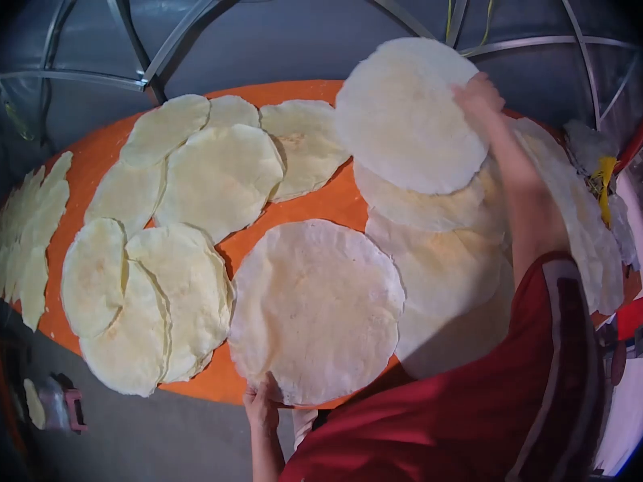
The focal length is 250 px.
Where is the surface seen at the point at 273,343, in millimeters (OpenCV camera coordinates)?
(-89, 191, 428)

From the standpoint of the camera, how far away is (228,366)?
0.425 metres

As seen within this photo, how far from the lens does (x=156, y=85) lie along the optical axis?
2.336ft

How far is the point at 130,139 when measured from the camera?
644 mm

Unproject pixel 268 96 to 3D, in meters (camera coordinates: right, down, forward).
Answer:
(-0.178, -0.487, 0.719)

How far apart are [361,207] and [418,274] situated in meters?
0.198

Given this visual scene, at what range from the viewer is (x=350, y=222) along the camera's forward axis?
0.541 metres

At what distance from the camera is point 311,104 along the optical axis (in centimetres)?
68.6

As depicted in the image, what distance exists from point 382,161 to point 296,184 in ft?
0.697

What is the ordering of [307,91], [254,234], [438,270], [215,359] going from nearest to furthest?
[215,359] → [438,270] → [254,234] → [307,91]

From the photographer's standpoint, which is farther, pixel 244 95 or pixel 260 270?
pixel 244 95

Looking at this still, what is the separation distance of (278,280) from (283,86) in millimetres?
704

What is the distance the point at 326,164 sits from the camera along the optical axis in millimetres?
589

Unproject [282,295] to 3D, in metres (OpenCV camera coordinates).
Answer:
(-0.077, 0.108, 0.477)

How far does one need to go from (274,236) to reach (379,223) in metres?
0.230

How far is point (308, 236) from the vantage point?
53.1 cm

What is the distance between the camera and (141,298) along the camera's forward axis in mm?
453

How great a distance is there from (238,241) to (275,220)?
0.098 metres

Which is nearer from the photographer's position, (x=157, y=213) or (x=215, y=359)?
(x=215, y=359)

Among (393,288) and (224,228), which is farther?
(224,228)

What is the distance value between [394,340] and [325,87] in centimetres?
80.6

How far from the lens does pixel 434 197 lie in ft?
1.846

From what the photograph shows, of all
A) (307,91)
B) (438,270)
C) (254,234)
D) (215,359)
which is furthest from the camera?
(307,91)
